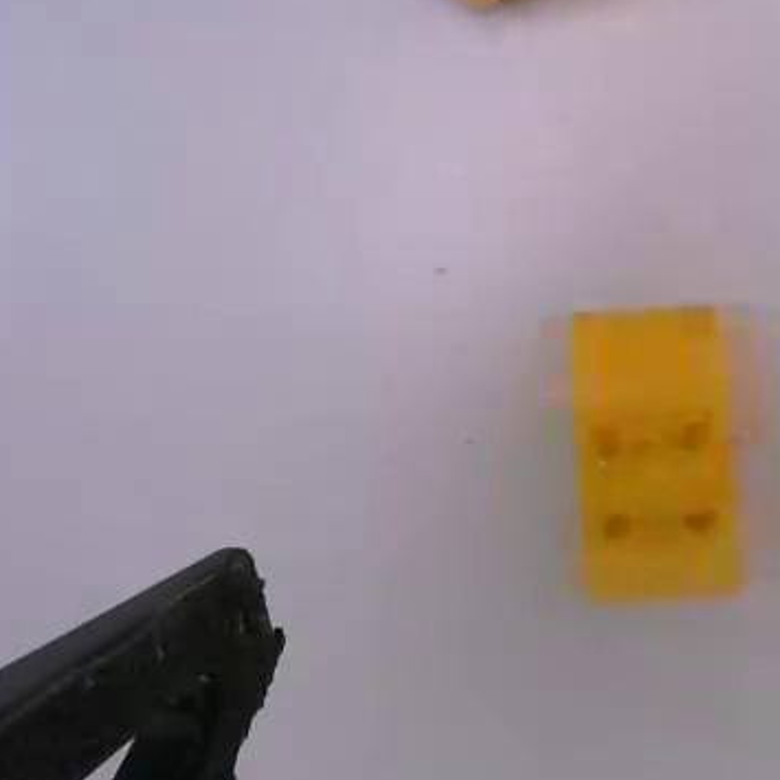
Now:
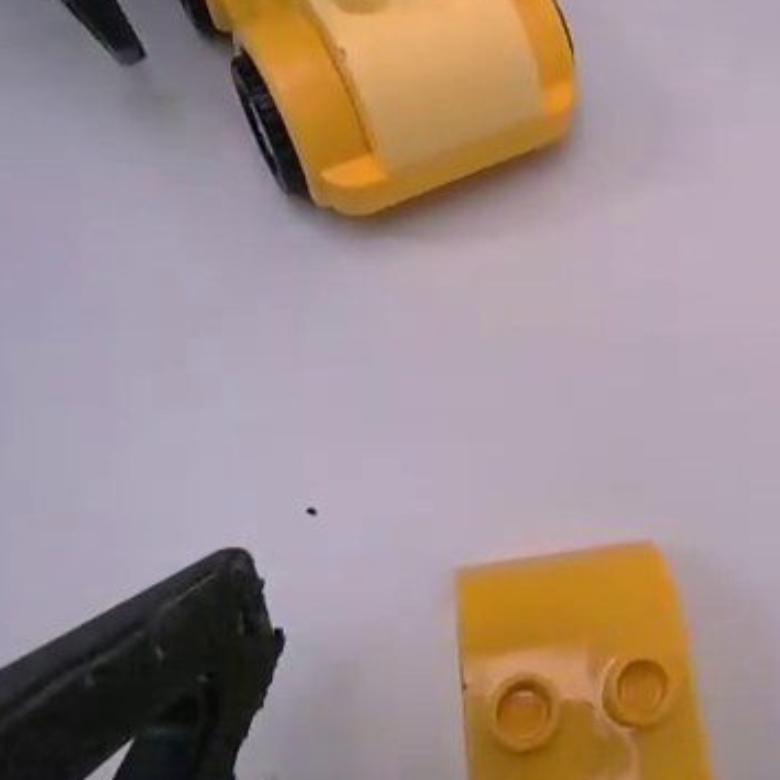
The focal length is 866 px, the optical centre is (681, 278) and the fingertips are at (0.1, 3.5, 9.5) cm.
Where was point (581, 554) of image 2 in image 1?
[652, 317]
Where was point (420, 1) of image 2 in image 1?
out of view
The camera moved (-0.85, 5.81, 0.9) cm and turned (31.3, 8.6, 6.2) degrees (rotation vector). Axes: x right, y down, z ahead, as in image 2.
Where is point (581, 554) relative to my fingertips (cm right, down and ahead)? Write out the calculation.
Match in image 1: (652, 317)
Lens distortion: small
Without the rotation = (652, 317) rotated by (-31.3, -8.6, -6.2) degrees = (533, 878)
Disparity in y = 878 − 554 = 324 px
Pixels from centre = 878 − 278 = 600 px
Depth = (focal length × move down − pixels from centre × move ahead) ÷ disparity = (866 × 5.81 − 600 × 0.9) ÷ 324 = (5031.46 − 540) ÷ 324 = 4491.46 ÷ 324 = 13.9 cm
Right of the camera = (x − centre x) × depth ÷ focal length = (581 − 681) × 13.9 ÷ 866 = -1.6 cm
Down from the camera = (y − centre y) × depth ÷ focal length = (554 − 278) × 13.9 ÷ 866 = 4.4 cm
Offset = (right, down, depth) − fingertips = (-1.6, 4.4, 13.9) − (0.1, 3.5, 9.5) = (-1.7, 0.9, 4.4) cm
Is that point where the fingertips would close? no
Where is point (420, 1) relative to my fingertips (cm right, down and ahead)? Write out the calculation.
Match in image 1: out of view, so can't triangulate
Depth by eye ≈ 15.2 cm
Right of the camera = (x − centre x) × depth ÷ focal length = (420 − 681) × 15.2 ÷ 866 = -4.6 cm
Down from the camera = (y − centre y) × depth ÷ focal length = (1 − 278) × 15.2 ÷ 866 = -4.9 cm
Offset = (right, down, depth) − fingertips = (-4.6, -4.9, 15.2) − (0.1, 3.5, 9.5) = (-4.7, -8.4, 5.7) cm
Is that point where the fingertips would close? no
